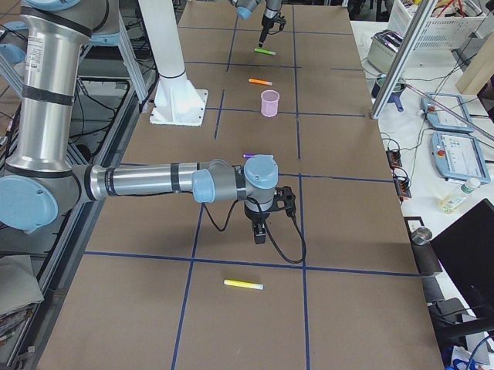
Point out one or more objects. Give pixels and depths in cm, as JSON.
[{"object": "yellow highlighter pen", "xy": [231, 283], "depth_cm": 97.1}, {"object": "orange highlighter pen", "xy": [252, 80], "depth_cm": 161.4}, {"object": "clear bottle yellow liquid", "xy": [449, 203], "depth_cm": 121.0}, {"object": "pink mesh pen holder", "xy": [269, 103], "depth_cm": 138.3}, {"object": "blue pot with lid", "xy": [400, 86], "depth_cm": 163.6}, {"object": "black monitor", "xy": [464, 250], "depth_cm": 86.0}]
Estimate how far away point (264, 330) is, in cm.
89.5
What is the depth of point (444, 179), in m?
1.353
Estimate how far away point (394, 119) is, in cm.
159.5
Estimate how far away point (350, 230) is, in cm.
109.2
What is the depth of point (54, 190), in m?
0.585
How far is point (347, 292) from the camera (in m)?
0.960
